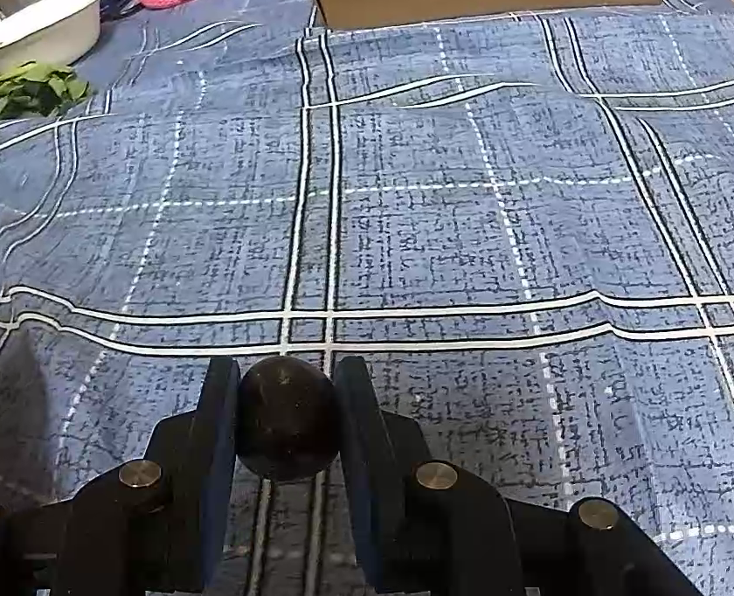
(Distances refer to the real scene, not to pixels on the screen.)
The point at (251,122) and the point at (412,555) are 10.0 inches apart.
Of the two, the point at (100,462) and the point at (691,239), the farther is the point at (691,239).
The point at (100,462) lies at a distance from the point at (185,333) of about 2.3 inches.
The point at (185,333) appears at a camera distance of 7.6 inches.
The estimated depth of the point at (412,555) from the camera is 2.7 inches.
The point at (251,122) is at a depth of 10.8 inches.
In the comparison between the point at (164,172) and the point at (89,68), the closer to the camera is the point at (164,172).
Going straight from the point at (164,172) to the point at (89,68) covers 8.8 inches.
